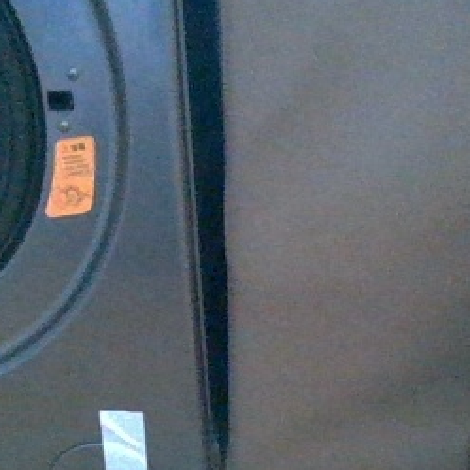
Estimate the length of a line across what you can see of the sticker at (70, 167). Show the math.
Real span ≈ 6.0 cm
Edge pixels: (70, 138), (70, 216)
Span in the image = 216 - 138 = 78 px
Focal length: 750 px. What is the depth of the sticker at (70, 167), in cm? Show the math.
Depth = focal length * real span / span in the image = 750 * 6.0 / 78 = 57.7 cm
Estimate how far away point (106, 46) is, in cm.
52.7
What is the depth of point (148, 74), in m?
0.528
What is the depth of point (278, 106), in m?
0.552
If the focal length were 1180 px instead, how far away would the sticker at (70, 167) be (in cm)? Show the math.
Depth = focal length * real span / span in the image = 1180 * 6.0 / 78 = 90.8 cm
